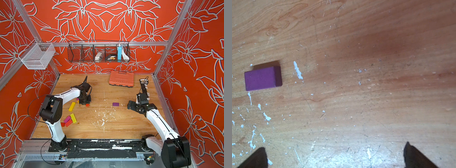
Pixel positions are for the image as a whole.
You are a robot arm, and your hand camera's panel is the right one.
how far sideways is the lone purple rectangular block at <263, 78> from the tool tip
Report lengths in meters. left by 0.110 m
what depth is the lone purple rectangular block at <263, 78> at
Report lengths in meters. about 0.215 m
